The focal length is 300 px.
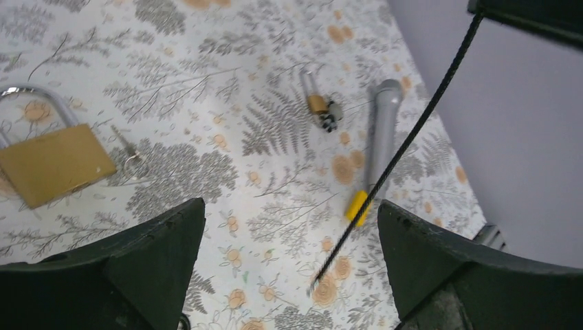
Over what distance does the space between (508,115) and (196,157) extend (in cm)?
63.3

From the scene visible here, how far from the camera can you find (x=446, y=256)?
0.266ft

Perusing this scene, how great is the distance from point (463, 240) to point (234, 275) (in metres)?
0.262

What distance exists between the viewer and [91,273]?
6.6 centimetres

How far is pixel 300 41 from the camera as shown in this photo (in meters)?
0.482

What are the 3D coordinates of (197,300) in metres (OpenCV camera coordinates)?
(-0.092, 0.128, 0.283)

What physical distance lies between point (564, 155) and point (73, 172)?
77.6 cm

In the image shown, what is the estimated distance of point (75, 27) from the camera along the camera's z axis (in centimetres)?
29.2

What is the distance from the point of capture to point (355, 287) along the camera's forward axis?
1.302ft

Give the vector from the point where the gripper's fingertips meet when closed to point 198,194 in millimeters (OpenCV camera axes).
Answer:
(-98, 10, 164)

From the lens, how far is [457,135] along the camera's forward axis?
2.274ft

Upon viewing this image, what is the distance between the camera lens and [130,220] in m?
0.271

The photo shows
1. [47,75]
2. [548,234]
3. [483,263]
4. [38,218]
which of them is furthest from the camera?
[548,234]

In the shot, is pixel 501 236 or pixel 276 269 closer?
pixel 276 269

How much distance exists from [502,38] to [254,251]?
635 mm

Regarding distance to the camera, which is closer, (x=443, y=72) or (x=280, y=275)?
(x=280, y=275)

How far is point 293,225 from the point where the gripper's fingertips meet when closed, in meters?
0.227

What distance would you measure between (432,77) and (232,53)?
51.7cm

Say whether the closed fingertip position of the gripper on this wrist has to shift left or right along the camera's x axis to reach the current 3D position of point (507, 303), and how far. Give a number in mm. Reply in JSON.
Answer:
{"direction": "right", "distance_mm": 45}

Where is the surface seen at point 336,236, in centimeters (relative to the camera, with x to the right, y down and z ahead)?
(6.0, 9.4, 40.4)

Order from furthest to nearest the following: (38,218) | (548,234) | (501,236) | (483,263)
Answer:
1. (501,236)
2. (548,234)
3. (38,218)
4. (483,263)

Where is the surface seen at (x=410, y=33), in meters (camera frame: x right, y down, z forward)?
(0.284, -0.327, 0.711)

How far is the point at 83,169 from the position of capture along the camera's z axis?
24.8cm

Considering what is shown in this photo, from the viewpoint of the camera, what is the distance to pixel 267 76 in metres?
0.417

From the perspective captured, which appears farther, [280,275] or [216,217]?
[280,275]

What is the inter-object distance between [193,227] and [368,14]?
652mm

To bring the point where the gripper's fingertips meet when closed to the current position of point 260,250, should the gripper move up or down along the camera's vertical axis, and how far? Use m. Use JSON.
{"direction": "down", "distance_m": 0.075}
